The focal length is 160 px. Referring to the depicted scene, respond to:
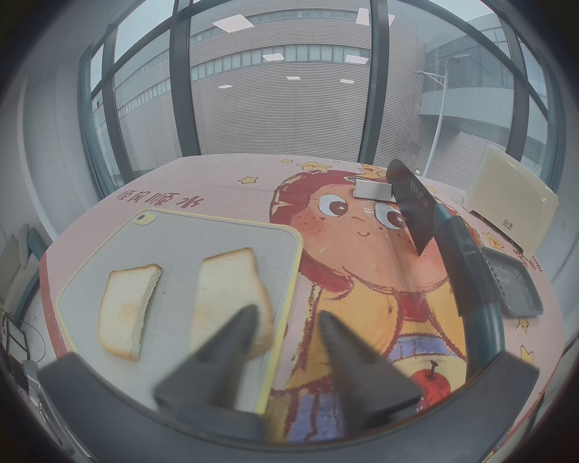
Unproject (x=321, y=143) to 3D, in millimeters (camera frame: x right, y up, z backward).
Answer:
(234, 647, -1055)

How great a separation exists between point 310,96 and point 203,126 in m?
0.944

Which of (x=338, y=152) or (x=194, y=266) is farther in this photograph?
(x=338, y=152)

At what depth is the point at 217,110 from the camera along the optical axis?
1.022 meters

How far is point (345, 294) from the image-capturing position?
106mm

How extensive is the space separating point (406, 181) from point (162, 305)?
10.32 inches

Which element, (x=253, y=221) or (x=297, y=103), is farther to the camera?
(x=297, y=103)

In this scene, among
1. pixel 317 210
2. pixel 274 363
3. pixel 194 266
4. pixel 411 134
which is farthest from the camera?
pixel 411 134

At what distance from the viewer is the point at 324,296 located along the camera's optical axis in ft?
0.343

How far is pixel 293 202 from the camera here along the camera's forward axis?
0.210m

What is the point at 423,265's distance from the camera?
12.4cm

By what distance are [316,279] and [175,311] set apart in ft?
0.340

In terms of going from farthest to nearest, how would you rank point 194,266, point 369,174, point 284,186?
point 369,174 → point 284,186 → point 194,266

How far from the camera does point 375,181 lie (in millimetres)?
297

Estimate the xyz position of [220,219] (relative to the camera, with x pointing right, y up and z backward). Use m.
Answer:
(-0.080, 0.013, -0.174)

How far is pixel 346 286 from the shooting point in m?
0.111

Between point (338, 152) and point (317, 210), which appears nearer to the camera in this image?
point (317, 210)

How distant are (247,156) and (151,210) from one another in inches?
12.47

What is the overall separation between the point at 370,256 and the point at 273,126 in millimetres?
1247

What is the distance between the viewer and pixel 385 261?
5.08 inches

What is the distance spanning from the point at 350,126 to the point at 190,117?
128.2 cm

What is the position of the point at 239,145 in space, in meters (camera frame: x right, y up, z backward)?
(-0.422, 0.731, -1.196)

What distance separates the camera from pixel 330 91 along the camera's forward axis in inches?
31.98
